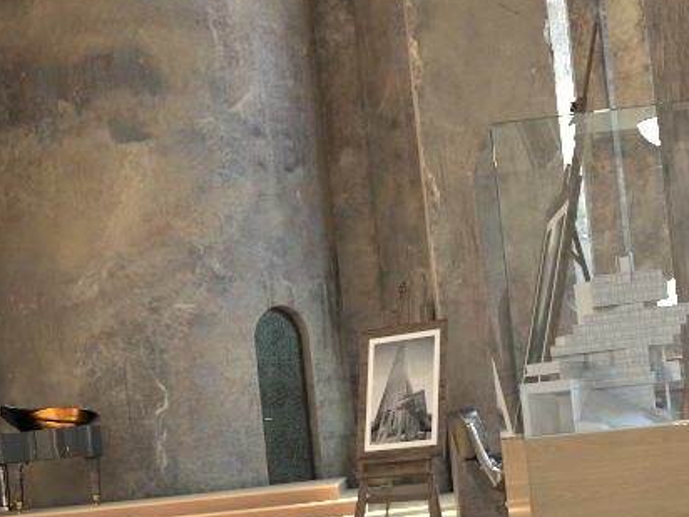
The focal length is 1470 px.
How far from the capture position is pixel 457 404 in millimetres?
11620

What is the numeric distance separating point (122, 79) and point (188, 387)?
3.95 meters

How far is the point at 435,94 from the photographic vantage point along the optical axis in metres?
11.9

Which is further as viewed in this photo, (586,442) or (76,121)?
(76,121)

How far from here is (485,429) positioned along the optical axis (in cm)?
1159

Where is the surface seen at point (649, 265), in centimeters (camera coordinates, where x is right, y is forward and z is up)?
(1174, 5776, -33)

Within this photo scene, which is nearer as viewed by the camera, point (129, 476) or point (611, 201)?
point (129, 476)

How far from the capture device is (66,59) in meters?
18.8

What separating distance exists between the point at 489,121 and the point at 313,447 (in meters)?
8.22

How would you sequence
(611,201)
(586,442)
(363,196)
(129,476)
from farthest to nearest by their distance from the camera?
(611,201) → (363,196) → (129,476) → (586,442)

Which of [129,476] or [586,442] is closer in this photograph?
[586,442]

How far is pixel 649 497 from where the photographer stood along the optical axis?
3.75m

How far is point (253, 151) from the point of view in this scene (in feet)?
62.6

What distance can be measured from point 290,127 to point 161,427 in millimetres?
4363

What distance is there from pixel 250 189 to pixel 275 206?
430 mm

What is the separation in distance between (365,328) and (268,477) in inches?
106

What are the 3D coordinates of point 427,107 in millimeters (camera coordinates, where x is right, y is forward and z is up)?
(648, 11916, 1178)

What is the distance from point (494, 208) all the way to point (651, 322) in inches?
306

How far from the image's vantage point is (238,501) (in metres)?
15.8

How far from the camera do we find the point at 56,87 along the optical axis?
18792mm

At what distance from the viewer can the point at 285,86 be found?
1965 centimetres

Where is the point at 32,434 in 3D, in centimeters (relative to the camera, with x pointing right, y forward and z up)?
(-360, 1672, -202)

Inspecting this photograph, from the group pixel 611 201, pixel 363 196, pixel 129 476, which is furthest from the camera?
pixel 611 201
